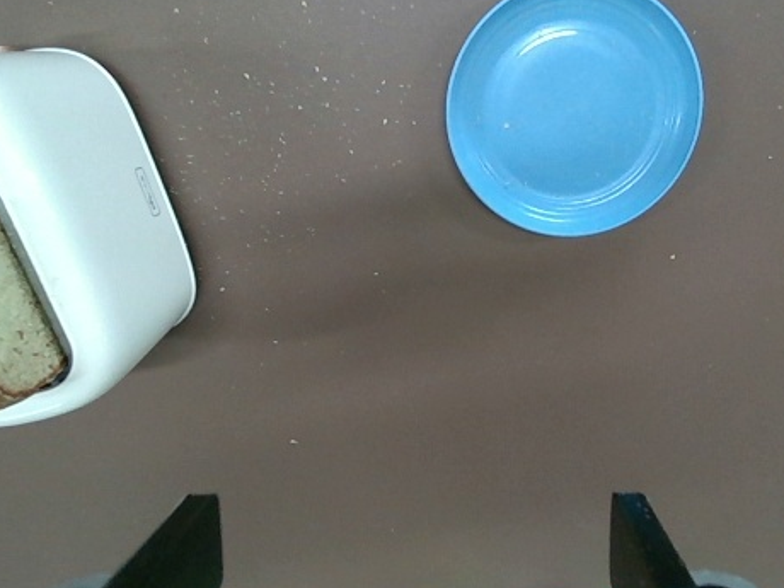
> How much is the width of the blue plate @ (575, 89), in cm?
19.6
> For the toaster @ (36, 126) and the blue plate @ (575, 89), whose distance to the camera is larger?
blue plate
